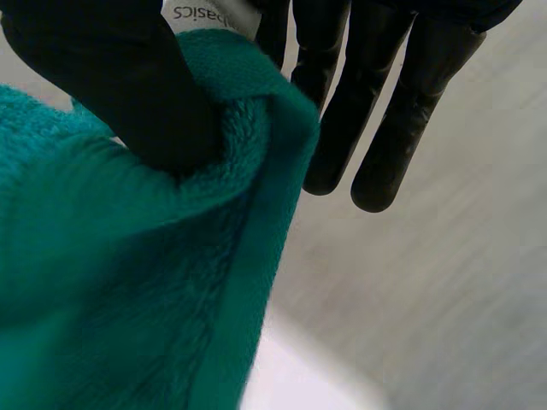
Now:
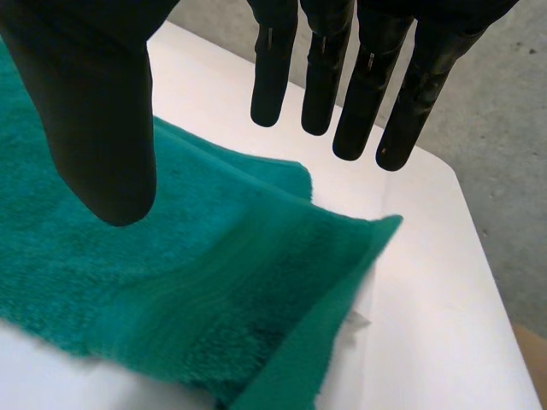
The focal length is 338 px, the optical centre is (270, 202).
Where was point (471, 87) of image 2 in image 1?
[400, 342]
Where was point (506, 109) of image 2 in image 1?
[432, 370]
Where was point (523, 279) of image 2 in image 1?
out of view
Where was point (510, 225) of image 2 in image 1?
out of view
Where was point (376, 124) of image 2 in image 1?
[306, 355]
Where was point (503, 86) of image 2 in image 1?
[430, 348]
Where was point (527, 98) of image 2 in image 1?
[451, 365]
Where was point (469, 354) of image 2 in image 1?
out of view
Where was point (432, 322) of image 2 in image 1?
out of view
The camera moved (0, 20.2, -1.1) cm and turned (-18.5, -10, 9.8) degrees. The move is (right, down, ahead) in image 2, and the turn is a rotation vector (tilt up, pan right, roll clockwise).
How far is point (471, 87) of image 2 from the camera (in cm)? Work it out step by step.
Same point in image 1: (400, 342)
Lens distortion: small
Corrected for the turn = (400, 342) rotated by (18.5, 10, -9.8) degrees = (475, 204)
Disparity in y = 204 − 87 = 117 px
Pixels from centre = 204 − 202 = 2 px
Depth = (focal length × move down − pixels from centre × move ahead) / disparity = (338 × 20.2 − 2 × (-1.1)) / 117 = (6827.6 − (-2.2)) / 117 = 6829.8 / 117 = 58.4 cm
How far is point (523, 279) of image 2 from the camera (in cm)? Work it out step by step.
Same point in image 1: out of view, so can't triangulate
Estimated depth ≈ 69.3 cm
